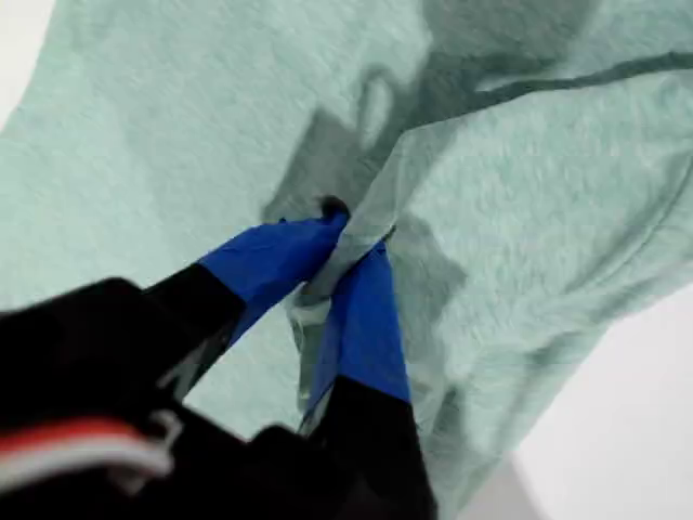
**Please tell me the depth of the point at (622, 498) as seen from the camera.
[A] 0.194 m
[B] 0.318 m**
[A] 0.194 m

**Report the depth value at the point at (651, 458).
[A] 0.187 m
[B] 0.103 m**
[A] 0.187 m

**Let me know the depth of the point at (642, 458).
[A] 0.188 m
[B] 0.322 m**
[A] 0.188 m

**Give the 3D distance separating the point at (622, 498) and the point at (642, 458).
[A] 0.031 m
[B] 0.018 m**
[B] 0.018 m

